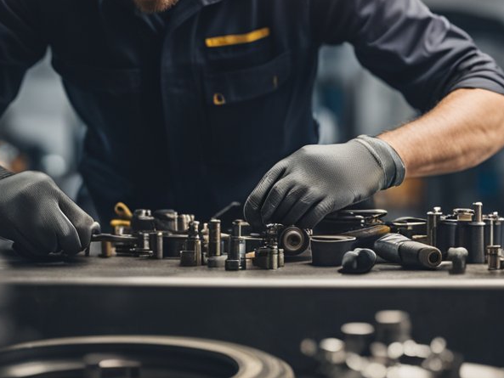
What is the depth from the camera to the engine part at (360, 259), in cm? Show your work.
Edges: (342, 261), (376, 261)
Physical size across the line of sight ~ 3.4 cm
Size in the image = 376 - 342 = 34 px
Focal length ~ 840 px
Depth = focal length * physical size / size in the image = 840 * 3.4 / 34 = 84.0 cm
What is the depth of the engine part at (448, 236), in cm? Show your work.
Edges: (443, 218), (443, 256)
Physical size across the line of sight ~ 4.0 cm
Size in the image = 256 - 218 = 38 px
Depth = focal length * physical size / size in the image = 840 * 4.0 / 38 = 88.4 cm
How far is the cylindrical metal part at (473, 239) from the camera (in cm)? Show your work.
Edges: (474, 220), (473, 264)
Physical size across the line of sight ~ 4.6 cm
Size in the image = sqrt((474 - 473)**2 + (264 - 220)**2) = 44 px
Depth = focal length * physical size / size in the image = 840 * 4.6 / 44 = 87.8 cm
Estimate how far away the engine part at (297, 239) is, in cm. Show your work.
Edges: (279, 241), (310, 241)
Physical size across the line of sight ~ 3.5 cm
Size in the image = 310 - 279 = 31 px
Depth = focal length * physical size / size in the image = 840 * 3.5 / 31 = 94.8 cm
